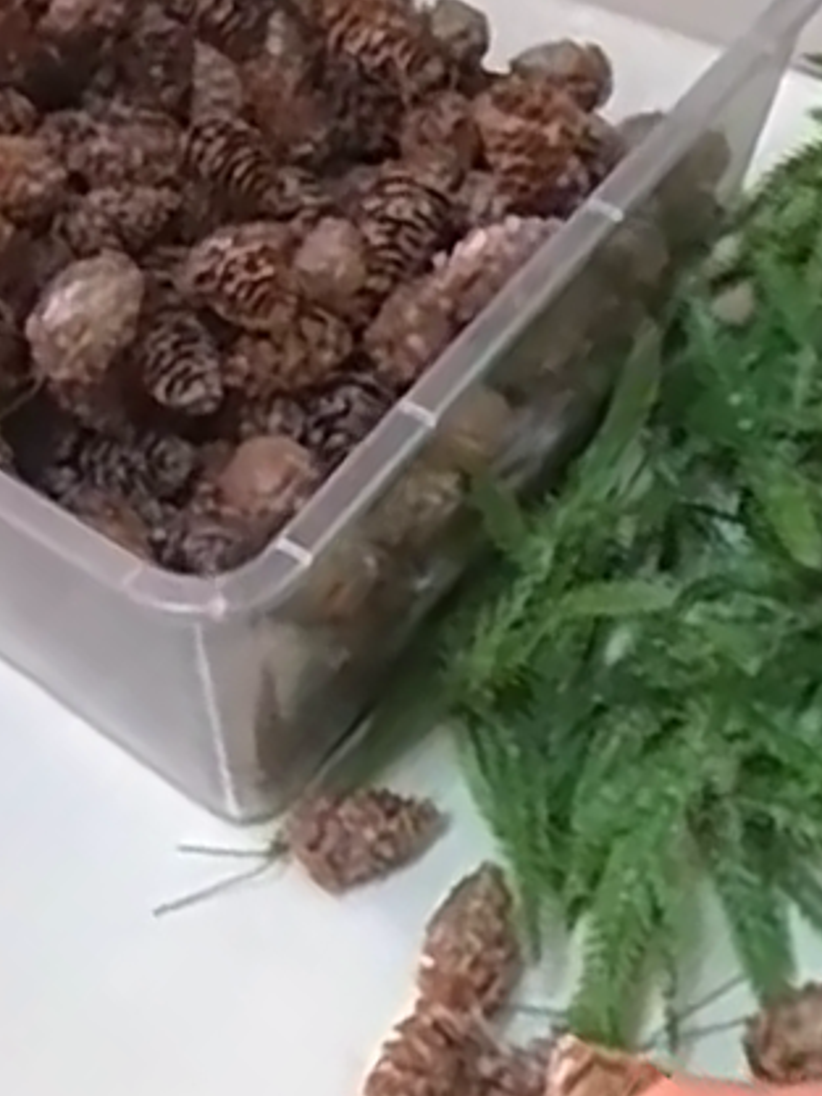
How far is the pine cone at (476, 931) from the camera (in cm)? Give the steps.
Edge pixels: (492, 861), (457, 1013)
True size ≈ 3.8 cm
Size in the image = √((492 − 457)² + (1013 − 861)²) = 156 px
Focal length ≈ 1600 px
Distance from the camera = focal length × true size ÷ size in the image = 1600 × 3.8 ÷ 156 = 39.0 cm
